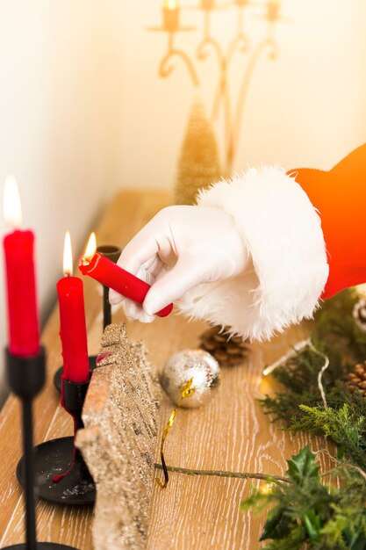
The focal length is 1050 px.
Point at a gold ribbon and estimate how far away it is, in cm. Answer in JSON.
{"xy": [172, 417], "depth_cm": 96.8}
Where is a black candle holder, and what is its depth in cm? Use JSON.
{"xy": [106, 309], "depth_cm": 106.2}
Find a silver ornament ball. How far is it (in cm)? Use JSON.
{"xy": [194, 372], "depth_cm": 104.6}
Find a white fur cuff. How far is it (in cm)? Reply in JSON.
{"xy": [270, 253], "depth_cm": 98.3}
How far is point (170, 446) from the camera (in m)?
0.995
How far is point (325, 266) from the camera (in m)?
1.023
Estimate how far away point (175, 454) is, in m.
0.982
